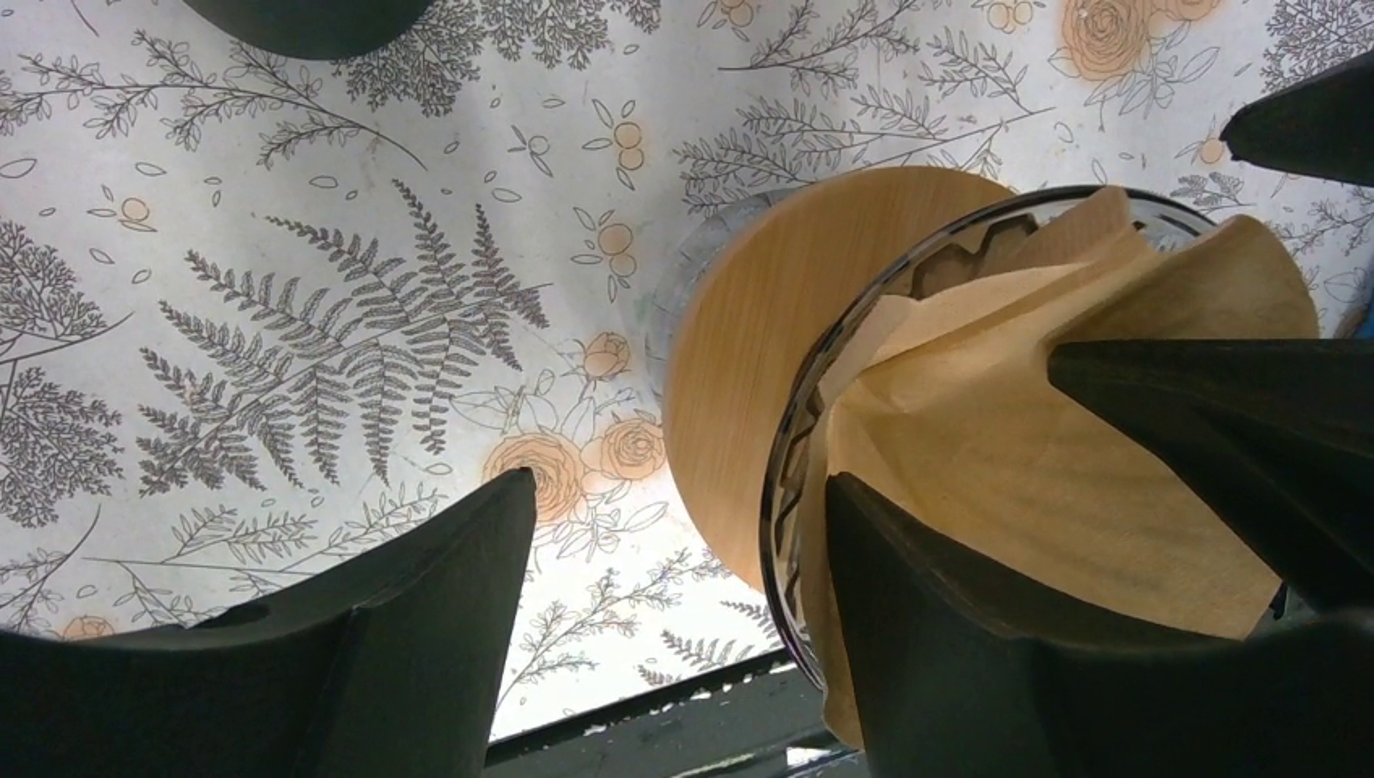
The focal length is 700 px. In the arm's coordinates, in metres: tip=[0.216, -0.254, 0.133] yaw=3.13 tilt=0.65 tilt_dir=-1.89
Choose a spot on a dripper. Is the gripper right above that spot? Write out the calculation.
Dripper: at (1005, 438)
Going straight down, the gripper lands at: (661, 451)
Error right in the picture: about 0.071 m
Error up in the picture: about 0.008 m
Picture right, in the arm's axes = (cos(yaw), sin(yaw)) = (cos(3.13), sin(3.13)) = (-1.000, 0.012)
Picture up, in the arm's axes = (-sin(yaw), cos(yaw)) = (-0.012, -1.000)
Move = error right * picture right + error up * picture up = 0.071 * (-1.000, 0.012) + 0.008 * (-0.012, -1.000) = (-0.071, -0.007) m
Target = tip + move = (0.216, -0.254) + (-0.071, -0.007) = (0.145, -0.261) m
Length of the move = sqrt((-0.071)^2 + (-0.007)^2) = 0.071 m
Lined up (within 0.02 m)? 0.071 >= 0.02, so no
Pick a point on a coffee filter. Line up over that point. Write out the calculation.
Coffee filter: at (1037, 470)
Going straight down, the gripper lands at: (661, 451)
Error right in the picture: about 0.077 m
Error up in the picture: about 0.001 m
Picture right, in the arm's axes = (cos(yaw), sin(yaw)) = (cos(3.13), sin(3.13)) = (-1.000, 0.012)
Picture up, in the arm's axes = (-sin(yaw), cos(yaw)) = (-0.012, -1.000)
Move = error right * picture right + error up * picture up = 0.077 * (-1.000, 0.012) + 0.001 * (-0.012, -1.000) = (-0.077, 0.000) m
Target = tip + move = (0.216, -0.254) + (-0.077, 0.000) = (0.139, -0.254) m
Length of the move = sqrt((-0.077)^2 + 0.000^2) = 0.077 m
Lined up before the move (within 0.02 m)? 0.077 >= 0.02, so no
